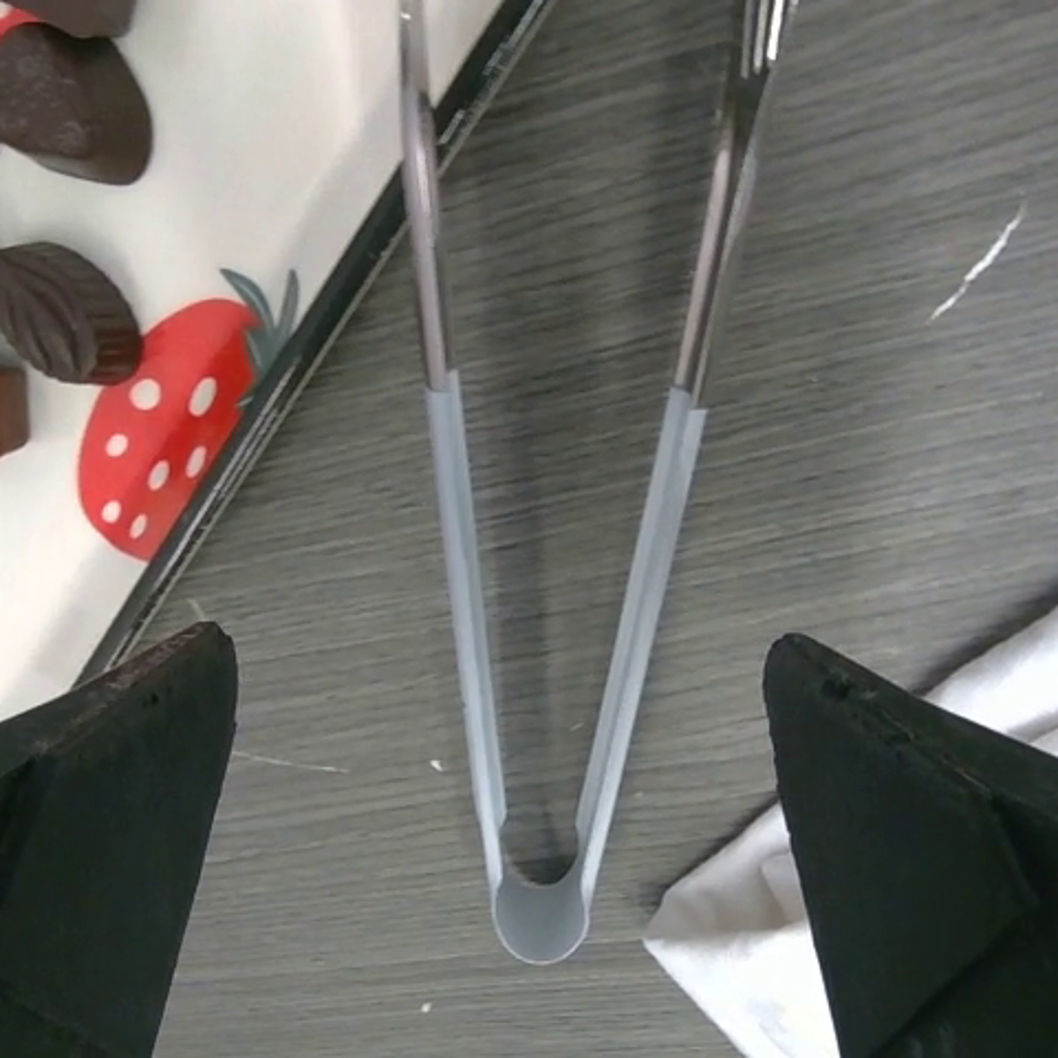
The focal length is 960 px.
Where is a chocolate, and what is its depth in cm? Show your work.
Location: (60, 307)
Edges: (18, 353), (106, 276)
Apparent size = sqrt((106 - 18)^2 + (353 - 276)^2) = 117 px
Real size: about 2.5 cm
Distance = focal length * real size / apparent size = 960 * 2.5 / 117 = 20.5 cm
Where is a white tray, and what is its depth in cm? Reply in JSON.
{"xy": [241, 157], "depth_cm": 19.9}
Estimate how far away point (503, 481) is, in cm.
21.1
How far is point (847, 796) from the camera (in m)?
0.112
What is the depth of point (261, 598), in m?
0.230
